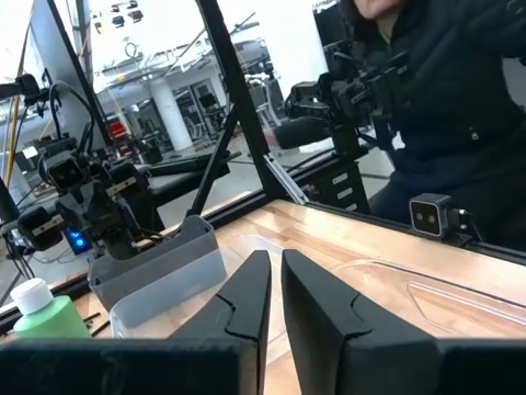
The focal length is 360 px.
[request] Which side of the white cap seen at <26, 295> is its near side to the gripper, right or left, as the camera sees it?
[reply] Right
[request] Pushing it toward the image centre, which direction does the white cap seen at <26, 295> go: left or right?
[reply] Right
